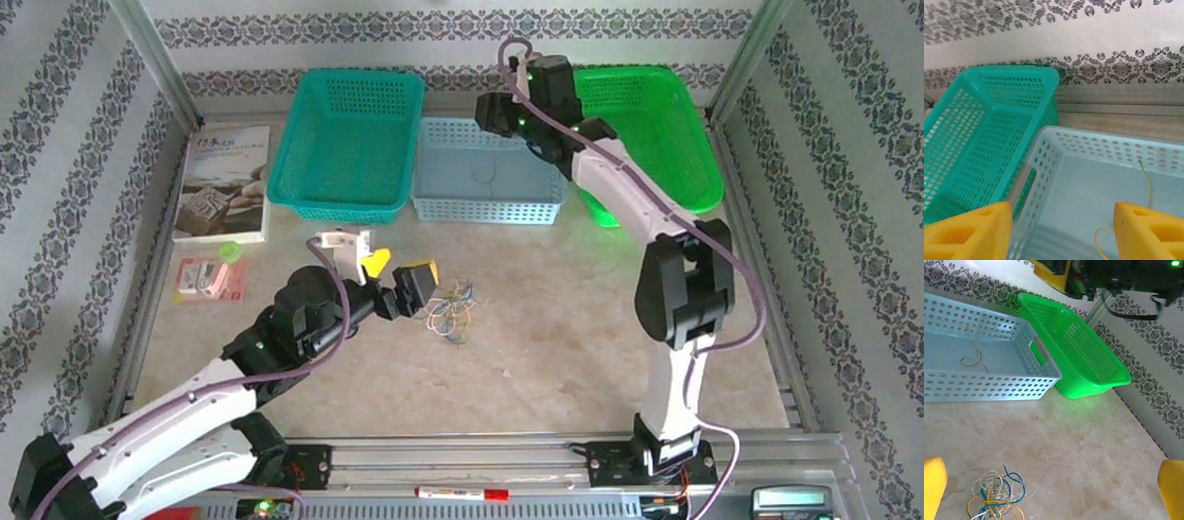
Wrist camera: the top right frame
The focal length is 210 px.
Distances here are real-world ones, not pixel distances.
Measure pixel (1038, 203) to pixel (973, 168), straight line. 192 millimeters.
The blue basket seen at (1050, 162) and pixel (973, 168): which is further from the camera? Pixel (973, 168).
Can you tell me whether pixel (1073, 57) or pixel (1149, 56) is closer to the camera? Pixel (1149, 56).
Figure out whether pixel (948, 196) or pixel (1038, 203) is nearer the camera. Pixel (1038, 203).
